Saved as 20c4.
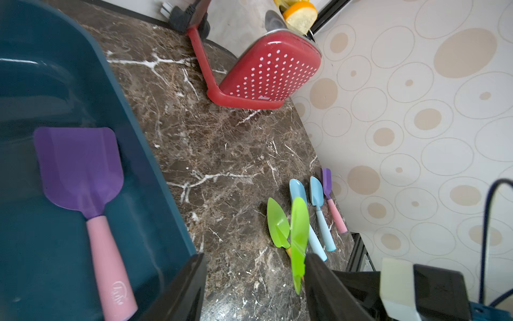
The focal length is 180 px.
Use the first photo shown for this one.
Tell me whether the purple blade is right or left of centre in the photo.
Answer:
left
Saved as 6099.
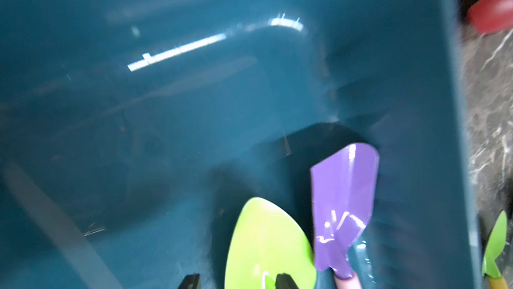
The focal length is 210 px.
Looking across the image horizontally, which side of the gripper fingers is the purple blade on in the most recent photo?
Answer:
right
